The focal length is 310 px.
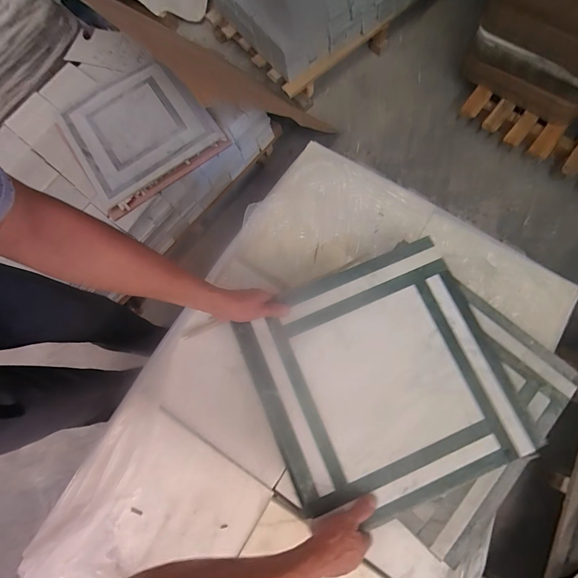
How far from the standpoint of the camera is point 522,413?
52.8cm

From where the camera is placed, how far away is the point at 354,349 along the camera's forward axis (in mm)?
545

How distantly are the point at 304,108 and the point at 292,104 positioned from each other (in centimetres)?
5.8

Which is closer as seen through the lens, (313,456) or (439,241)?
(313,456)

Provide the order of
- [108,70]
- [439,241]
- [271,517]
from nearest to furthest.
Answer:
1. [271,517]
2. [439,241]
3. [108,70]

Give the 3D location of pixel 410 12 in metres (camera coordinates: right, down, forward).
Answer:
(0.499, -1.138, 1.280)

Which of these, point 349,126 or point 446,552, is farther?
point 349,126

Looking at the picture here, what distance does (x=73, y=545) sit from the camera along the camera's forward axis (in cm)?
54.1

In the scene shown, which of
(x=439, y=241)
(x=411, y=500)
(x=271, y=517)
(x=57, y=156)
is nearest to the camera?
(x=411, y=500)

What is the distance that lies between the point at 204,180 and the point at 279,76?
58.8 cm

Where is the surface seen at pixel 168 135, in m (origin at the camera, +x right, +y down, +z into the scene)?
(-0.373, -0.474, 0.963)

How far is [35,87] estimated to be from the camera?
1193 mm

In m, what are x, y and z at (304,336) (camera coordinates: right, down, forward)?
(0.028, 0.085, 0.553)

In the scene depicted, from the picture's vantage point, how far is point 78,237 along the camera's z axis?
0.37 meters

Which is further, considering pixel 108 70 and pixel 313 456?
pixel 108 70

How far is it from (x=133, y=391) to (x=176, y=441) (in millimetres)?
128

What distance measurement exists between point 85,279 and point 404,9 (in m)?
1.60

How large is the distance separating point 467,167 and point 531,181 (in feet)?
0.74

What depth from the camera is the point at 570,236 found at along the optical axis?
1.11 m

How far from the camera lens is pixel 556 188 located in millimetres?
1128

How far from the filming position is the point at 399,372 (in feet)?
1.75

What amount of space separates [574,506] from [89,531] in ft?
3.60

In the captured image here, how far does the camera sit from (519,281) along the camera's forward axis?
63.5cm
